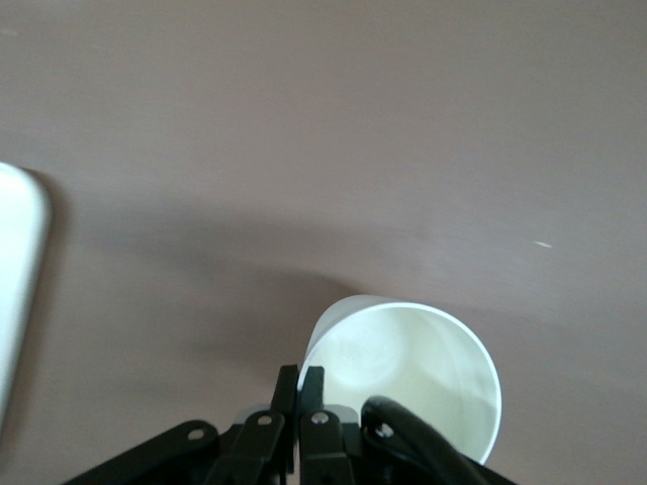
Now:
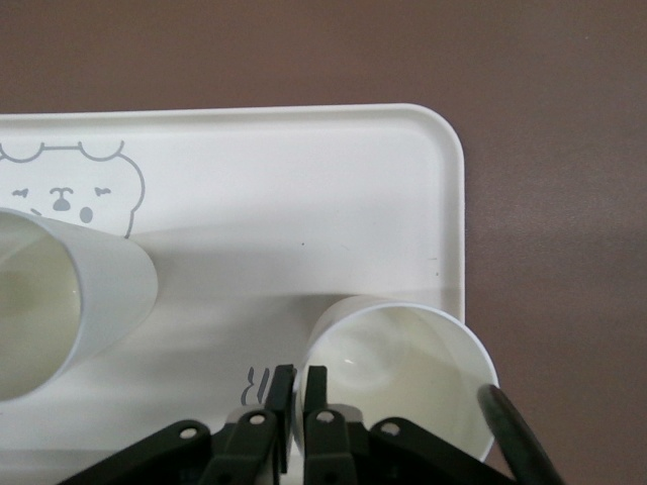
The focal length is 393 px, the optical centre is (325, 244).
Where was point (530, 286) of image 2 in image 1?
[88, 338]
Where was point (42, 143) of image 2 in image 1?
out of view
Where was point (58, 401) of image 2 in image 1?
out of view
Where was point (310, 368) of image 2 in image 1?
on the gripper
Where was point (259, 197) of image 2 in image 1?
out of view
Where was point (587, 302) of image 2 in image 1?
[129, 363]
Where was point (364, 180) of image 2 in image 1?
out of view
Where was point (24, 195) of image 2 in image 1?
out of view
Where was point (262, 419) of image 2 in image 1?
on the gripper
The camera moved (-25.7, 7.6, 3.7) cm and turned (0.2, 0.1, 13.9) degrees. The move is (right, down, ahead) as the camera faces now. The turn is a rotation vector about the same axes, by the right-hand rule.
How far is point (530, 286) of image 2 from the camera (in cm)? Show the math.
Match in image 1: (88, 338)
Lens distortion: small
Corrected for the turn = (88, 338) rotated by (-0.2, -0.1, -13.9) degrees = (117, 394)
Parallax in x = 117 − 530 = -413 px
Pixels from centre = 117 − 325 = -208 px
Depth = (focal length × move right − pixels from centre × move ahead) ÷ parallax = (393 × (-25.7) − (-208) × 3.7) ÷ (-413) = (-10100.1 − (-769.6)) ÷ (-413) = -9330.5 ÷ (-413) = 22.6 cm
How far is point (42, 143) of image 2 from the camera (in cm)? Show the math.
Match in image 1: out of view, so can't triangulate
Depth by eye ≈ 23.7 cm
